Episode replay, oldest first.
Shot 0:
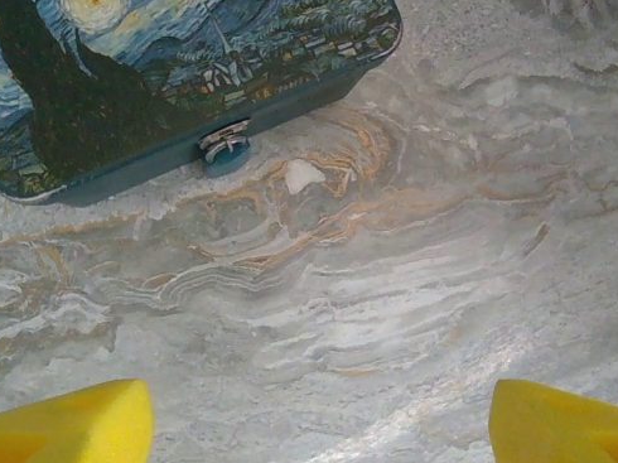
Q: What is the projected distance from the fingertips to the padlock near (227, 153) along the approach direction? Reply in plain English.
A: Estimated 159 millimetres.
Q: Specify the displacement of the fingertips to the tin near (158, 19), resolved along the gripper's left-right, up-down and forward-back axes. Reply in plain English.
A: 63 millimetres to the left, 60 millimetres up and 134 millimetres forward to get there.
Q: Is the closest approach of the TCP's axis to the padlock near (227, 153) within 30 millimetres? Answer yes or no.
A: no
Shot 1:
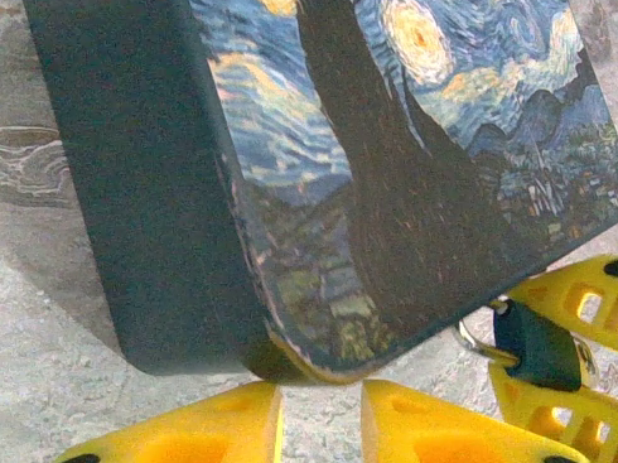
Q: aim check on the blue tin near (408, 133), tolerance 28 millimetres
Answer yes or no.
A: no
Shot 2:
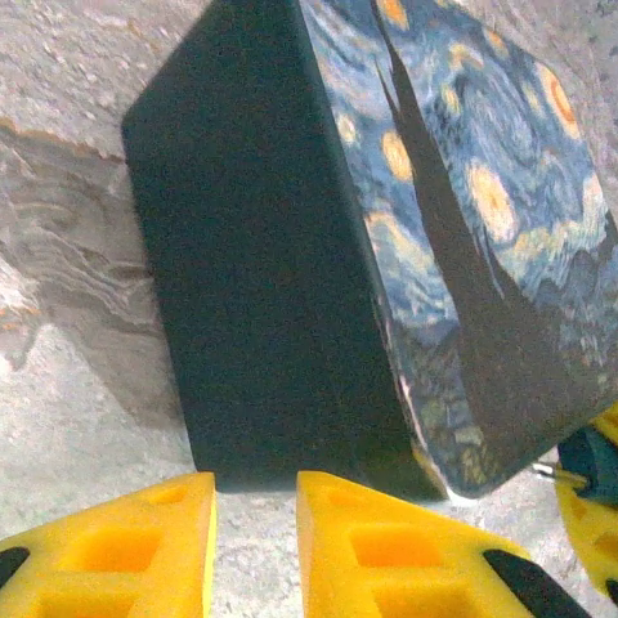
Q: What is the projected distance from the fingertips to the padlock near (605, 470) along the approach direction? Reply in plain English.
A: The padlock near (605, 470) is 45 millimetres ahead.
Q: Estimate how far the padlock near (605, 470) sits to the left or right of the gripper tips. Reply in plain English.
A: 103 millimetres to the right.
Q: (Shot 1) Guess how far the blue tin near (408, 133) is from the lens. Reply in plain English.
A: Depth: 99 millimetres.
